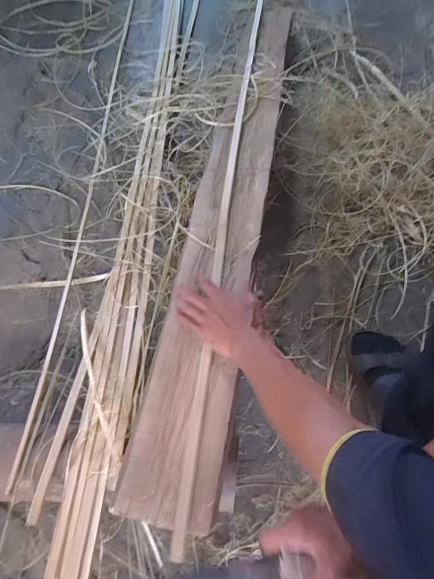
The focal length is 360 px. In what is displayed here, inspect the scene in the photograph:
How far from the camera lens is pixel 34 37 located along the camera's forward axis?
0.890m

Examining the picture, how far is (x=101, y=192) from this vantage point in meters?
0.749

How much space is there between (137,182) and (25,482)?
0.506 metres

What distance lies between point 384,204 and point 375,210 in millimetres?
23

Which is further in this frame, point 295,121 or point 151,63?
point 151,63

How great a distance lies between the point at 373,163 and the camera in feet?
2.415

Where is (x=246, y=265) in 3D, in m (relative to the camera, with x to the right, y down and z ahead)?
(0.047, -0.038, 0.569)

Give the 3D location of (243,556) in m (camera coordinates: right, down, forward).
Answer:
(0.035, 0.352, 0.475)

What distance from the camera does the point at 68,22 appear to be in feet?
2.975

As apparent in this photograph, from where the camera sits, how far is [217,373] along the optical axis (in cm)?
48.0

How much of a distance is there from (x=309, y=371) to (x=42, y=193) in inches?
25.08

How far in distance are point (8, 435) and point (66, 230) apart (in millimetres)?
389

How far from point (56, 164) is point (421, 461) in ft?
2.693

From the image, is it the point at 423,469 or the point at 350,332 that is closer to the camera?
the point at 423,469

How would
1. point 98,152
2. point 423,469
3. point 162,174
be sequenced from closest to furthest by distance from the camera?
point 423,469, point 162,174, point 98,152

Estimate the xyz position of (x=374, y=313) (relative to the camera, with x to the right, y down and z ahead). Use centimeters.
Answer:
(28.2, 4.3, 64.9)

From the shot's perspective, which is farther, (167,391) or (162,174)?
(162,174)

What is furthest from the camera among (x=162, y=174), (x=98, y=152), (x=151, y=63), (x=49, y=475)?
(x=151, y=63)

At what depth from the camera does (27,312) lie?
649mm

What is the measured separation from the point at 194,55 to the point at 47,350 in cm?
72.3

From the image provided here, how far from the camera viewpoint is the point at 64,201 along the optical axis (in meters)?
0.752

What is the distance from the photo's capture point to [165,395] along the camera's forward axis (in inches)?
18.50

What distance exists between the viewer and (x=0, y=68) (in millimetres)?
887
